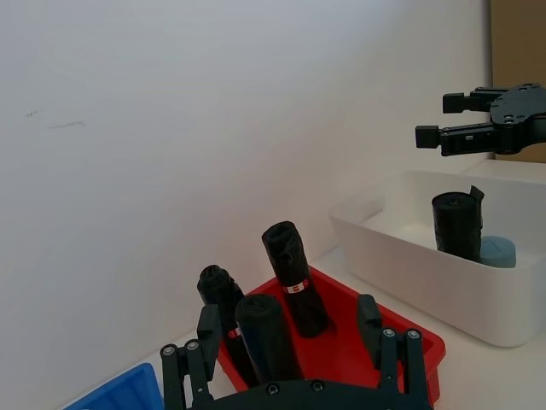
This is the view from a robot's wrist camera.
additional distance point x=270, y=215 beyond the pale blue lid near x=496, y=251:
7.5 inches
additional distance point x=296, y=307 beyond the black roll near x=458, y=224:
2.4 inches
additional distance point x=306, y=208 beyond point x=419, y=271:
8.1 inches
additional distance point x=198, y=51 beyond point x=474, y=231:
4.1 inches
